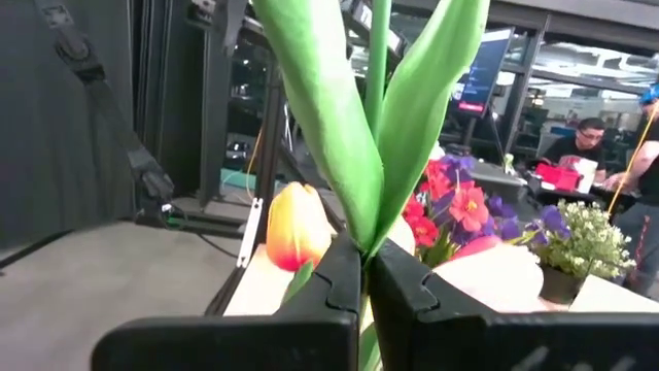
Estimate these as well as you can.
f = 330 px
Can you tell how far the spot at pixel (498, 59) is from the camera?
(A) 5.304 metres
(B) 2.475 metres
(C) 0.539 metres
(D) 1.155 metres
(D)
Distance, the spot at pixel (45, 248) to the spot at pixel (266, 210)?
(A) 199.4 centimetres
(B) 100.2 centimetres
(A)
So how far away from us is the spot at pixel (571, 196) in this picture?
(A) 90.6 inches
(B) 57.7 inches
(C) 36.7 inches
(A)
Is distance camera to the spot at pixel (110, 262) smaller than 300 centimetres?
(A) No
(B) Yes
(B)
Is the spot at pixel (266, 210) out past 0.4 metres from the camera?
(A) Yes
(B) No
(A)
